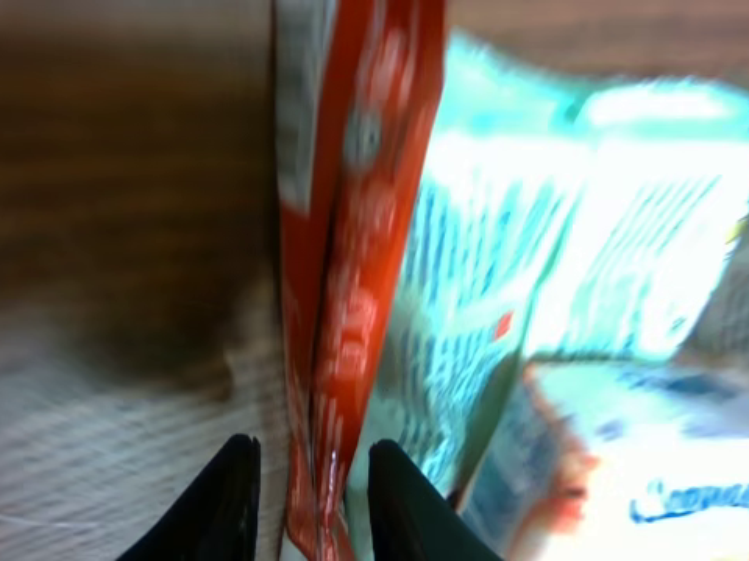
What's the distance from the claw tips to the packet at (651, 466)?
Answer: 56 mm.
